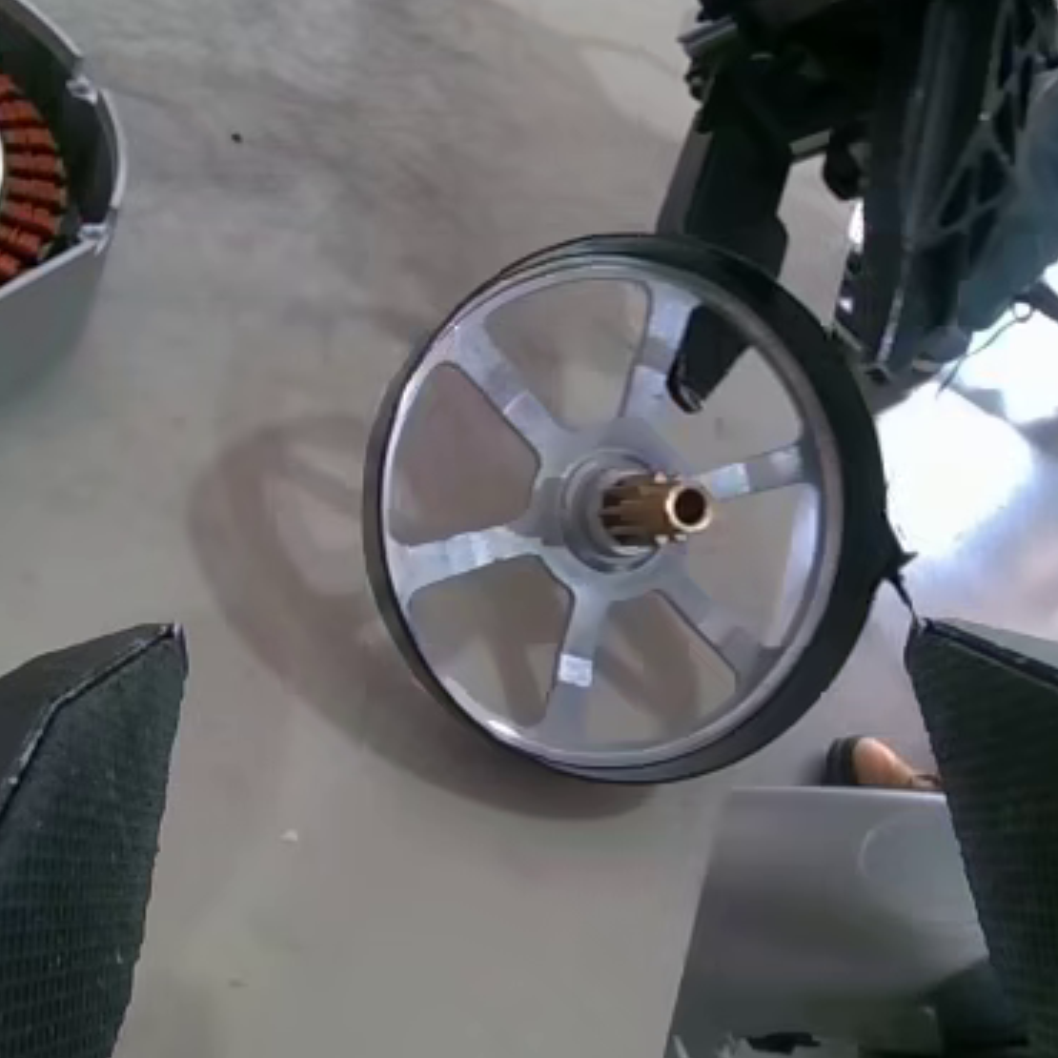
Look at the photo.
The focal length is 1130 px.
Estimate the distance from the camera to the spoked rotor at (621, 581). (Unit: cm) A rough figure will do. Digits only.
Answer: 20
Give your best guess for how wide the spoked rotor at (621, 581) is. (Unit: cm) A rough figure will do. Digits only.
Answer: 9
